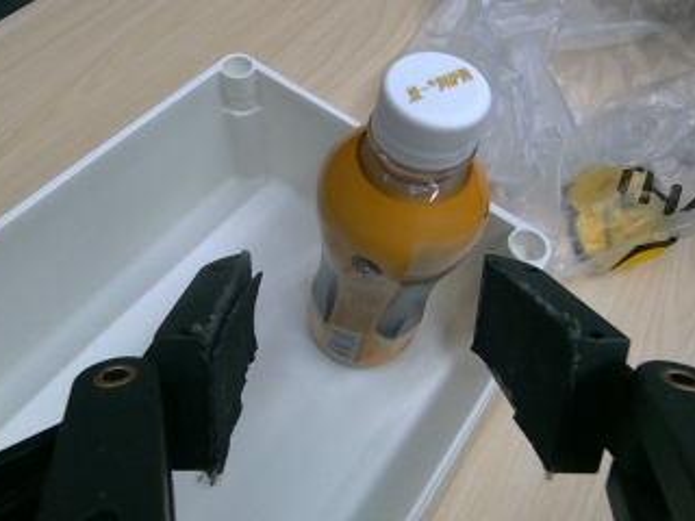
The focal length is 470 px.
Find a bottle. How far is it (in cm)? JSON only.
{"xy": [405, 189], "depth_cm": 13.6}
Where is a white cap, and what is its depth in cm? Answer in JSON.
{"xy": [435, 94], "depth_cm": 12.1}
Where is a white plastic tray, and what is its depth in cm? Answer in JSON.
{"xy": [48, 298], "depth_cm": 24.0}
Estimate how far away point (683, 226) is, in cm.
27.5
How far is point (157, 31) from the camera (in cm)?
38.2
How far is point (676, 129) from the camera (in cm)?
27.1
